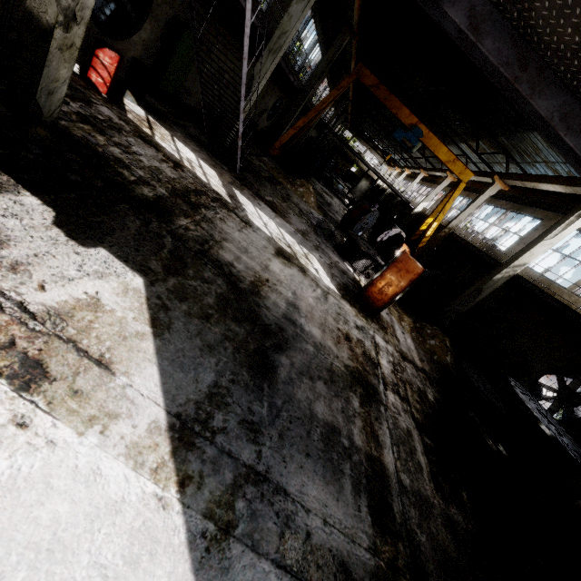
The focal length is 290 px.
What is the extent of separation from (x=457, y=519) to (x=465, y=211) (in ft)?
60.0

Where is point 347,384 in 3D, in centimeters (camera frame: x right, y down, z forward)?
(105, 174, 537)

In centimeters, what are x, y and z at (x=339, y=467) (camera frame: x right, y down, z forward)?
(65, 232, 382)

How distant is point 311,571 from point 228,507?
1.00m

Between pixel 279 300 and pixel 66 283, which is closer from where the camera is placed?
pixel 66 283

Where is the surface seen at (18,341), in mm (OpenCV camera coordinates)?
(-2294, 433, 2451)

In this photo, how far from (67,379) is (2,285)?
1120 mm

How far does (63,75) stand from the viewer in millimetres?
4559

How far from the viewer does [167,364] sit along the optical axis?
3221 mm

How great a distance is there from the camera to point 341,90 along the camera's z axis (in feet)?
54.9

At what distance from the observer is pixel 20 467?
1.95 m

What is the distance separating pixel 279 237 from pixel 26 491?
7.48 meters

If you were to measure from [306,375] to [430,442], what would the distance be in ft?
10.8

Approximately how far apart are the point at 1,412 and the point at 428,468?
19.5 feet

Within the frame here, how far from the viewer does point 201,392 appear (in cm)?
325

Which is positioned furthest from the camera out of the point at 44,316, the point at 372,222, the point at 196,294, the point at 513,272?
the point at 372,222

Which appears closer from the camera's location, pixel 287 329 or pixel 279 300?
pixel 287 329

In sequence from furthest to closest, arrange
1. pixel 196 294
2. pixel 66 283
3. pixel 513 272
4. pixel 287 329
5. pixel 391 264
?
pixel 513 272, pixel 391 264, pixel 287 329, pixel 196 294, pixel 66 283

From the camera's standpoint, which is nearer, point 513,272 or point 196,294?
point 196,294

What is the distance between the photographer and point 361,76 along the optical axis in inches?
653

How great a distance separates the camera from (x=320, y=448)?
383 centimetres

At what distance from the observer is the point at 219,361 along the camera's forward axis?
3.74 metres

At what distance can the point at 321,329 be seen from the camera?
6.27m
